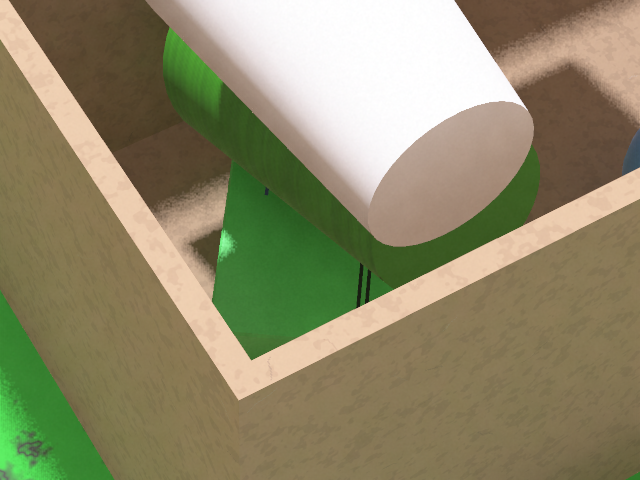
Q1. Depth difference? pixel <238, 219> vs. pixel <92, 233>. In inches, please. Tell me briefly.
A1. by 5.5 inches

Q2. Along the viewing direction, how far away is pixel <601, 319> in inches? Tell me briefly.
A2. 19.1 inches, roughly.

Q3. how far away is pixel <238, 219> from pixel <463, 190>
In inches, please. Answer in a sentence.
A3. I get 5.5 inches.

Q4. Camera distance of pixel <148, 93> in inches? Tell me briefly.
A4. 25.3 inches.

Q5. what depth is pixel <368, 9> at
In inches, please. Tell me briefly.
A5. 18.4 inches.

